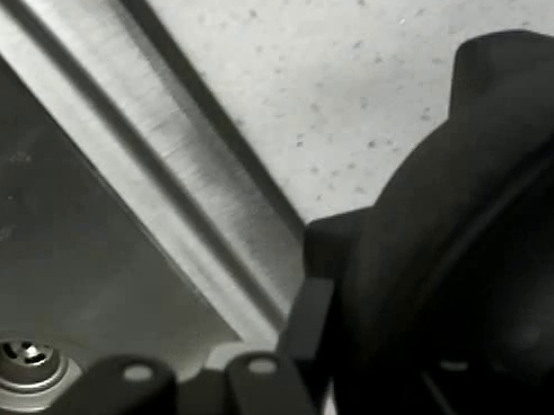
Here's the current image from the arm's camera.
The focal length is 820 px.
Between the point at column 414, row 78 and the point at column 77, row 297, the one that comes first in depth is the point at column 414, row 78.
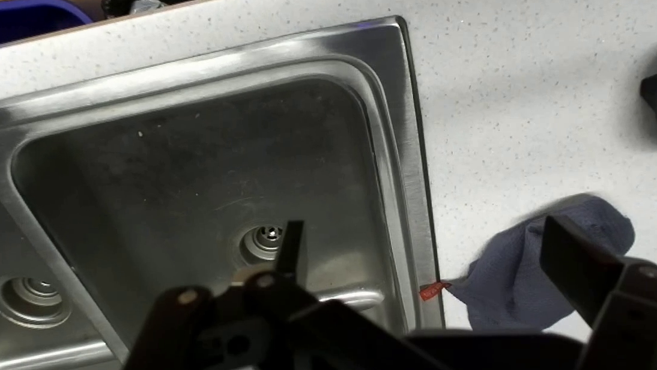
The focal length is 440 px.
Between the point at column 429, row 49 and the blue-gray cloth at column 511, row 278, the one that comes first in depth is the point at column 429, row 49.
